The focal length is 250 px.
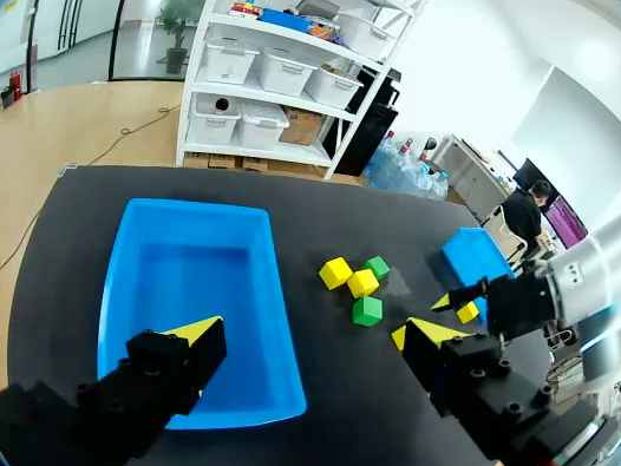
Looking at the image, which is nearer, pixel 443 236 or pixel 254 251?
pixel 254 251

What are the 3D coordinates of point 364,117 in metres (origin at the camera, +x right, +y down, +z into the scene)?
(0.380, -0.822, 1.604)

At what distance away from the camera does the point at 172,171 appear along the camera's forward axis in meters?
0.365

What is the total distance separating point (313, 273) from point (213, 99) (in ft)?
4.231

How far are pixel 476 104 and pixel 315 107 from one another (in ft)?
7.059

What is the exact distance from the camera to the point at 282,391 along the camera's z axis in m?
0.196

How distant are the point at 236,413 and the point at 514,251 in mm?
2185

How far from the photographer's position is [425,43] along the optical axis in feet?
5.172

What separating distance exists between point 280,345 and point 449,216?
2.243ft

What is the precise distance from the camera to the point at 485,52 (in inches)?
63.43

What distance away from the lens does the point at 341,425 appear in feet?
0.717

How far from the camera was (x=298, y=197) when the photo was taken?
449mm

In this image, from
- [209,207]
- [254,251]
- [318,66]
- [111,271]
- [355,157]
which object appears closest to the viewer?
[111,271]

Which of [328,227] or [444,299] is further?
[328,227]

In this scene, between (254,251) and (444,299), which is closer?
(254,251)

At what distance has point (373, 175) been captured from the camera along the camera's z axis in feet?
6.511

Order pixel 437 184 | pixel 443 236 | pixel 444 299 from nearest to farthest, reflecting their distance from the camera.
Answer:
pixel 444 299, pixel 443 236, pixel 437 184

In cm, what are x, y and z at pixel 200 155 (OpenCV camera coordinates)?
(-71.8, -50.4, 144.7)

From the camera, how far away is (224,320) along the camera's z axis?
10.15 inches

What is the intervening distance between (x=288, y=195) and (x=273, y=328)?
269mm

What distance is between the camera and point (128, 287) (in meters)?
0.210

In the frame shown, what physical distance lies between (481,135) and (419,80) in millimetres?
1321

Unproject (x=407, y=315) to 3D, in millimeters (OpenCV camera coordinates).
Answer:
(156, 133, 363)
